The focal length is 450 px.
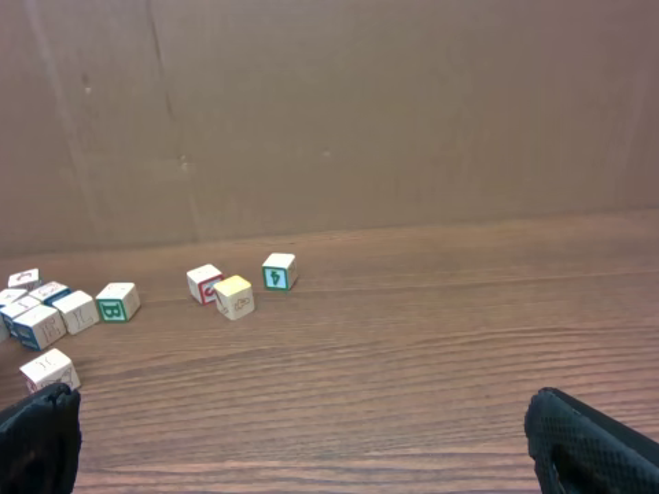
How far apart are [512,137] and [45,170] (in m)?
0.631

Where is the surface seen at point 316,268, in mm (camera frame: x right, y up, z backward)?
(-16, -26, -541)

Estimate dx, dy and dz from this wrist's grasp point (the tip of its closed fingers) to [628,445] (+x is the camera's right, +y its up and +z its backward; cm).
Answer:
(4.9, 0.4, 2.5)

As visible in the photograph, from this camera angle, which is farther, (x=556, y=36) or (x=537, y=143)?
(x=537, y=143)

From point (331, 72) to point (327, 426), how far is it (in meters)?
0.415

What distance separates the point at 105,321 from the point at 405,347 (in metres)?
0.310

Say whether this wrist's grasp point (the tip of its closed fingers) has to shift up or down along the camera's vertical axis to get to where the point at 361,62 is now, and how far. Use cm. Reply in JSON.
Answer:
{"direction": "up", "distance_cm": 26.2}

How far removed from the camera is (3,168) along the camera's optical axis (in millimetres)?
585

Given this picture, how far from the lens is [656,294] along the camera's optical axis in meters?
0.448

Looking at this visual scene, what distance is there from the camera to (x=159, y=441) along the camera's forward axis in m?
0.317

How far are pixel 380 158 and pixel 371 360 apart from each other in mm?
310

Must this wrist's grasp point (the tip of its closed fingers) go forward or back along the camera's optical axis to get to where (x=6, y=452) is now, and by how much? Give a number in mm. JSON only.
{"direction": "back", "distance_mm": 24}

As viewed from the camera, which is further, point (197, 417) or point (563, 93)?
point (563, 93)

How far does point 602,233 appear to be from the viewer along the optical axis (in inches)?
22.66

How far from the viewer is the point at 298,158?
23.46 inches

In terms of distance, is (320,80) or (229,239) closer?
(320,80)

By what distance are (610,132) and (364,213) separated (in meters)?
0.345

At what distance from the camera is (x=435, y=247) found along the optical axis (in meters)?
0.572

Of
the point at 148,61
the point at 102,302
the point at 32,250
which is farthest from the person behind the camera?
the point at 32,250

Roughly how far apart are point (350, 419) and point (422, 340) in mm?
110

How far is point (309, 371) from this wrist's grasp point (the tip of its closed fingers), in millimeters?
289

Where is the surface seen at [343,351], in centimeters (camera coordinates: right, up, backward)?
(1.3, -9.3, -39.5)

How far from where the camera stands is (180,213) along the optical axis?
0.623 meters

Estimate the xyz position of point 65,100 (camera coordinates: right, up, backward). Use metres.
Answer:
(-0.334, 0.185, -0.548)

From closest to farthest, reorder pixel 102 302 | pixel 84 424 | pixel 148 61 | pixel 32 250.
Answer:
pixel 84 424
pixel 102 302
pixel 148 61
pixel 32 250

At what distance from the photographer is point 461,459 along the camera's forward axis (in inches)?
11.43

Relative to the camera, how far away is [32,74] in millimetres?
533
